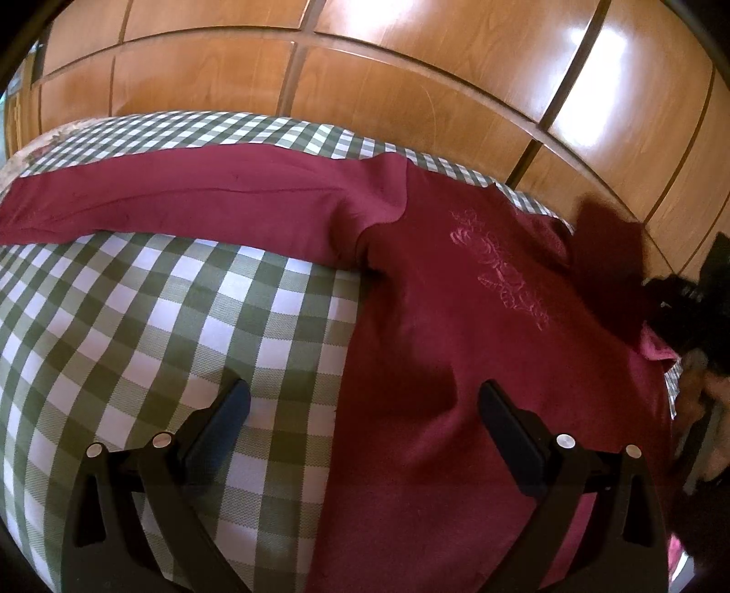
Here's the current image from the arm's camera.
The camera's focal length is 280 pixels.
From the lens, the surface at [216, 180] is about 141 millimetres away.
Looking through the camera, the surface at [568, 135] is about 352 millimetres away.
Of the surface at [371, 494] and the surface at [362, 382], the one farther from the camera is the surface at [362, 382].
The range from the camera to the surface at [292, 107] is 348 millimetres.
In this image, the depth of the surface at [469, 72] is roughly 301 millimetres.
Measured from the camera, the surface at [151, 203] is 127 millimetres away.
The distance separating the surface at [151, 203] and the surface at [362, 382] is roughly 161 millimetres.
